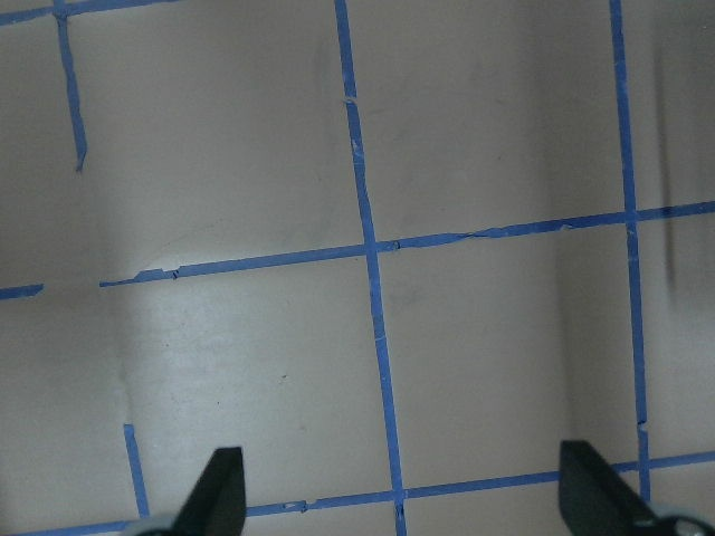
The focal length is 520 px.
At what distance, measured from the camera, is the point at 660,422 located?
0.49 meters

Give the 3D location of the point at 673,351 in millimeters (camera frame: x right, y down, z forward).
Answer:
(289, 81, 482)

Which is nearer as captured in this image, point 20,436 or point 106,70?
point 106,70

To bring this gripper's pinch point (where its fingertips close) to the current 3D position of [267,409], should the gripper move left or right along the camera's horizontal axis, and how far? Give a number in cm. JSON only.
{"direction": "left", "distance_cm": 10.2}

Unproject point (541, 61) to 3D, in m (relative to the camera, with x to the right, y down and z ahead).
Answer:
(0.155, -0.178, 0.452)

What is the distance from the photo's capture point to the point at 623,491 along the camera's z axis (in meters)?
0.12

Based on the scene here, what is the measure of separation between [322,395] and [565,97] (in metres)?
0.35

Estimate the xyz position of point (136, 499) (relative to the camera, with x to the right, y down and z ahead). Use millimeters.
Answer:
(-219, 227, 497)

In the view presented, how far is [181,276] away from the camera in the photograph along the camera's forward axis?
0.47 metres

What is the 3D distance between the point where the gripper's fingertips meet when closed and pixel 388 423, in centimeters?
34.2

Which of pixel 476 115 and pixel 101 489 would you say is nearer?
pixel 476 115

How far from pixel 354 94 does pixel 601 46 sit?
0.22m

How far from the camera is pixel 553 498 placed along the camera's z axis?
498mm

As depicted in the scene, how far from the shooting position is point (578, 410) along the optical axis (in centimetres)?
48.8

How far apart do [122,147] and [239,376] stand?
0.23 m

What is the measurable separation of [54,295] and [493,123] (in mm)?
428

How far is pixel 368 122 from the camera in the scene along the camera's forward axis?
457 millimetres

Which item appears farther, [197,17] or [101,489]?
[101,489]

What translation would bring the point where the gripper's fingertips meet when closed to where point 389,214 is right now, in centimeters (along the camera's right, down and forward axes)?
(1.2, -10.5, 30.7)

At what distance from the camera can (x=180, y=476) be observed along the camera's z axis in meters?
0.49

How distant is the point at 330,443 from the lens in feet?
1.61

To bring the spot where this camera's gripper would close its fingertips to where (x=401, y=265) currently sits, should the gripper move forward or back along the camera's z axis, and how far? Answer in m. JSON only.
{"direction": "forward", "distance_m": 0.312}

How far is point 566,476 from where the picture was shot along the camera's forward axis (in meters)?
0.14

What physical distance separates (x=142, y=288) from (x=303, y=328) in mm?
152
